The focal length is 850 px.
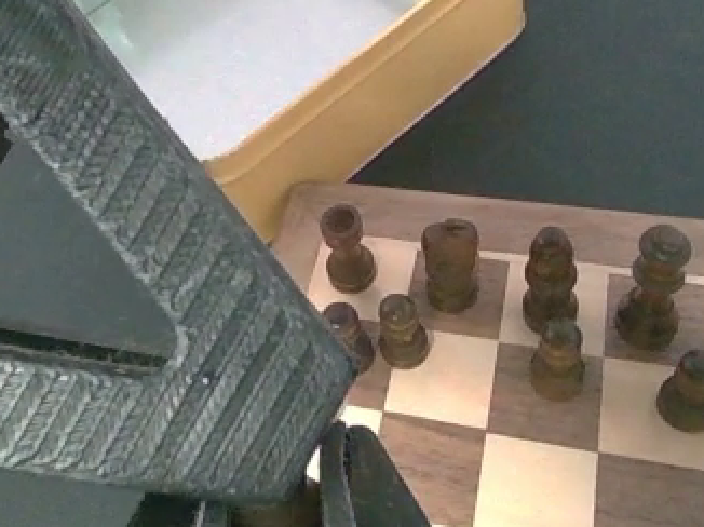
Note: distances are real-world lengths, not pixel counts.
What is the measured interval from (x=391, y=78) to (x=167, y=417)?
26.9cm

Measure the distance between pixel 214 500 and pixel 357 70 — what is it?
0.825ft

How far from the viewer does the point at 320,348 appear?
0.255 feet

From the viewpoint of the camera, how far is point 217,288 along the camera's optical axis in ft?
0.245

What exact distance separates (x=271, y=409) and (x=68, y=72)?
3.5 cm

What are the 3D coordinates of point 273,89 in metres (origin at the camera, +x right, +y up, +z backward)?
(-0.036, 0.080, -0.382)

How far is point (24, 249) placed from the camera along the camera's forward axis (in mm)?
350

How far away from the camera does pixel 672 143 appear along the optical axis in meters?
0.337

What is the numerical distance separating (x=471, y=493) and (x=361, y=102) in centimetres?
14.8

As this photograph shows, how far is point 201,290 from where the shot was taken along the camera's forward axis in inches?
2.93

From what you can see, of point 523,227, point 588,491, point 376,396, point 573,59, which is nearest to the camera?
point 588,491

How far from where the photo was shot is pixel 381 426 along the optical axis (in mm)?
262

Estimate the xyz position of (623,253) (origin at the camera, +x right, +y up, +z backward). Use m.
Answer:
(0.087, 0.004, -0.285)

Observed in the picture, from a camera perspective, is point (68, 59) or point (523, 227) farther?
point (523, 227)

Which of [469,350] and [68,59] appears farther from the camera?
[469,350]

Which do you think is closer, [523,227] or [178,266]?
[178,266]

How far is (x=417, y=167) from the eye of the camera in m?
0.346

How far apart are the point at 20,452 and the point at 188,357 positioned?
0.016m

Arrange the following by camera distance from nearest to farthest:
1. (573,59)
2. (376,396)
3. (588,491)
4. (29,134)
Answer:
(29,134) < (588,491) < (376,396) < (573,59)

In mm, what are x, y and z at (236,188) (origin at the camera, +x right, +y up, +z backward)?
(-41, 27, -298)

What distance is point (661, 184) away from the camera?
1.073ft

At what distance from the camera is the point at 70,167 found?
2.77 inches

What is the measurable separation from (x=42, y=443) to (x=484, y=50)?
323 mm
